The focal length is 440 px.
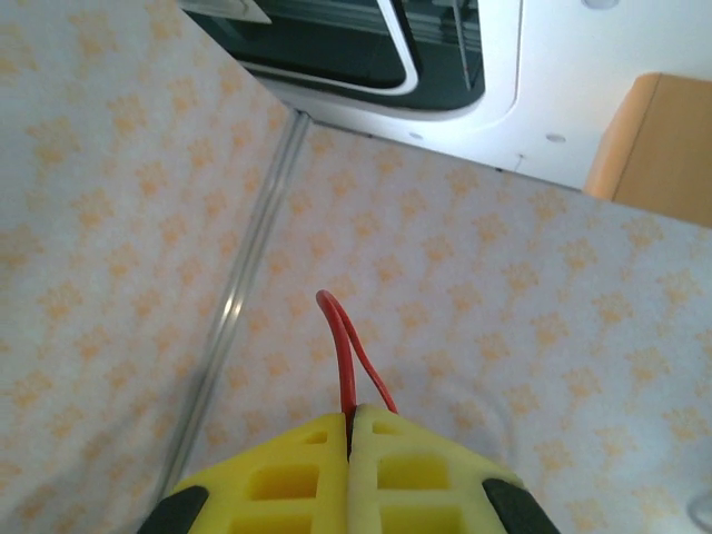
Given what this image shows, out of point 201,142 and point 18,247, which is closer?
point 18,247

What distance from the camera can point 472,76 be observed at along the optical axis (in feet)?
9.874

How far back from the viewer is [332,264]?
2.708 ft

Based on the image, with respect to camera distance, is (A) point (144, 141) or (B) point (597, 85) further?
(B) point (597, 85)

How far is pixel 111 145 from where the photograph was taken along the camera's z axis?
537 mm

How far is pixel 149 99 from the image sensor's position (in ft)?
1.840

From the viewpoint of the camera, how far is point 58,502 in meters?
0.660

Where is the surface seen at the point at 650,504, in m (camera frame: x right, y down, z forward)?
(0.438, 0.346, 0.634)

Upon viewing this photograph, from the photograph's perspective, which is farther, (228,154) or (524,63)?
(524,63)

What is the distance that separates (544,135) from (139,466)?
2.871 m

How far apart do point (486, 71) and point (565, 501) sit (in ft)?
7.702

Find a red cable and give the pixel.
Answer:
[345, 362]

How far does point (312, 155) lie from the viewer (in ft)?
2.801

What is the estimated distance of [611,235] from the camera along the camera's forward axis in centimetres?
67.5

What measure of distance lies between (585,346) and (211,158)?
2.166 feet

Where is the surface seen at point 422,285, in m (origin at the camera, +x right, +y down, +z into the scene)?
(0.125, 0.030, 0.769)

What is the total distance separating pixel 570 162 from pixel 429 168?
104.90 inches

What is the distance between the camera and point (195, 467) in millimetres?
883
